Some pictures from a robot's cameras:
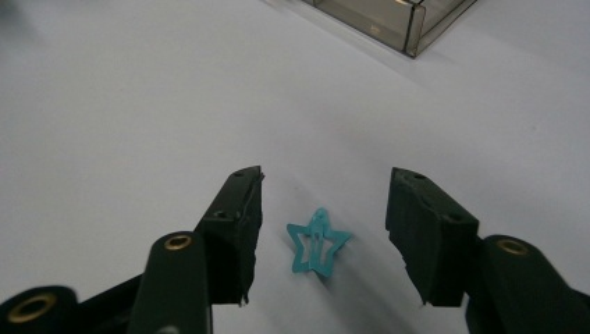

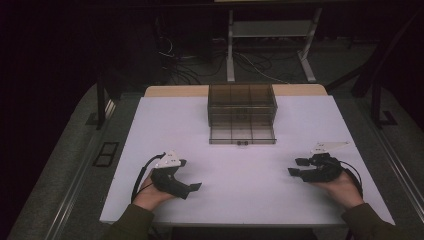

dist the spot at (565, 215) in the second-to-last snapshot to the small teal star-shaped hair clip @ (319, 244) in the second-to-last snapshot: 10.0 centimetres.
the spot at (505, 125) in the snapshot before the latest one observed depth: 14.3 centimetres.
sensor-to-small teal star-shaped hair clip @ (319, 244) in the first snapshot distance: 12.5 centimetres.
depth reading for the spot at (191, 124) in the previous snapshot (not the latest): 16.7 centimetres.
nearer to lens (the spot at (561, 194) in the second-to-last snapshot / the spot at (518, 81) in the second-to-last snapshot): The spot at (561, 194) in the second-to-last snapshot.
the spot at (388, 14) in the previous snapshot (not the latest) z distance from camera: 16.0 centimetres.
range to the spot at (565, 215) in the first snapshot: 12.1 centimetres.
